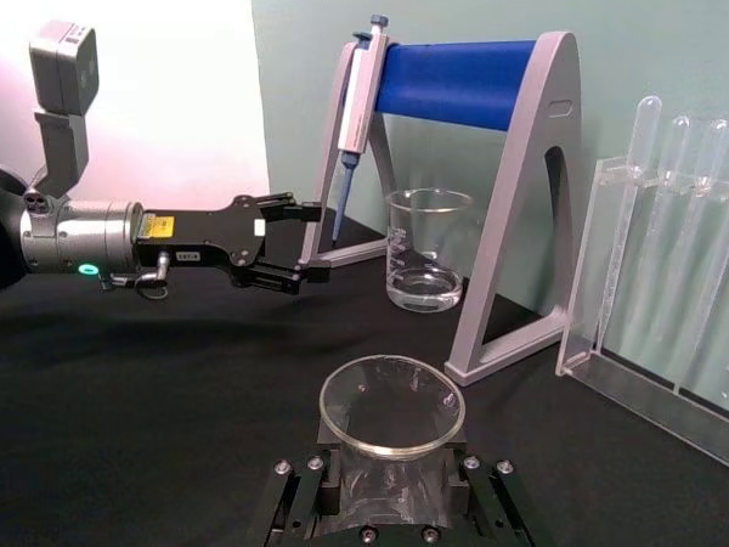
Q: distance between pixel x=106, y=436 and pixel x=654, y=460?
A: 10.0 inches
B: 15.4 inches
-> B
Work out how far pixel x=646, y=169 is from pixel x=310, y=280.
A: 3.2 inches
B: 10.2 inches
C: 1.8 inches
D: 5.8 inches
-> B
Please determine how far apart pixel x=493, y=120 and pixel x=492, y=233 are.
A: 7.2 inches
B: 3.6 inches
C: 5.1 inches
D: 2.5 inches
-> B
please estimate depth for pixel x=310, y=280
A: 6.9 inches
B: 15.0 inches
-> B
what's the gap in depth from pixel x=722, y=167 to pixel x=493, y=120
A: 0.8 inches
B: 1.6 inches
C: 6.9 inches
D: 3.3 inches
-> D
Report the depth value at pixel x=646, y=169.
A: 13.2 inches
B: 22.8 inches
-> A
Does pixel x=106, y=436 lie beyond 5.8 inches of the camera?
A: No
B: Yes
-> B
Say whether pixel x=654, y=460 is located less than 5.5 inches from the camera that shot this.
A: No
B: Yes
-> A
